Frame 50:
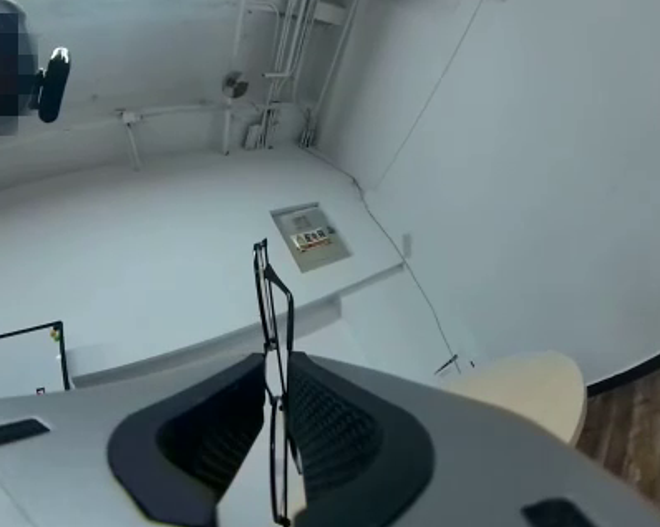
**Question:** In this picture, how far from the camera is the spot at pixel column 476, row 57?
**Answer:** I'd estimate 44.4 inches.

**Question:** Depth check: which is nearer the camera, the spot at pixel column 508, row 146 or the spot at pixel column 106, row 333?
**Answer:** Pretty sure it's the spot at pixel column 106, row 333.

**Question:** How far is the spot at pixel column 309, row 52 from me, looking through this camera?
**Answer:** Approximately 70.3 inches.

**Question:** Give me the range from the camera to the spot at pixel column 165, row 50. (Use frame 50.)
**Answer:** 44.6 inches.

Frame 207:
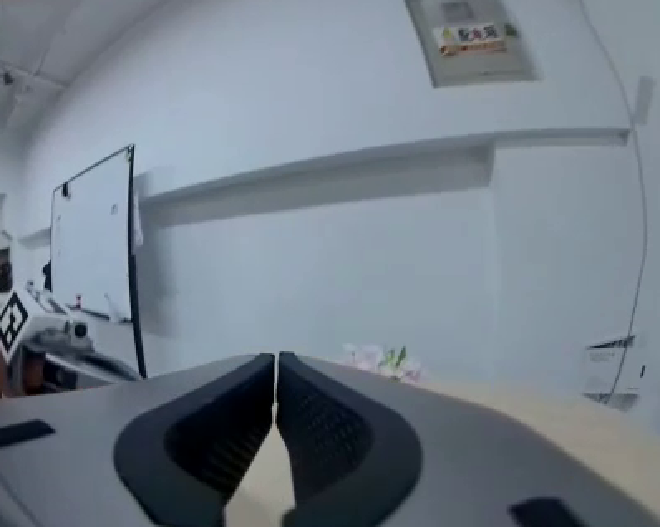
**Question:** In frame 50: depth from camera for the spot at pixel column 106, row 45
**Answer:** I'd say 33.9 inches.

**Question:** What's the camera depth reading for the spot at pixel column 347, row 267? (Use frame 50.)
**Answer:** Depth: 69.8 inches.

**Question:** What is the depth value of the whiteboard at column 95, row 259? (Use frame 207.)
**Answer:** I'd estimate 40.7 inches.

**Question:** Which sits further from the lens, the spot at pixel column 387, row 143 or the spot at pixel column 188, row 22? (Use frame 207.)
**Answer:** The more distant is the spot at pixel column 188, row 22.

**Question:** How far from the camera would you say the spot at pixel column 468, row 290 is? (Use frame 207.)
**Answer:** 37.8 inches.

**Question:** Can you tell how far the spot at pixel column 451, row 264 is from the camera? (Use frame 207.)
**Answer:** Depth: 38.0 inches.

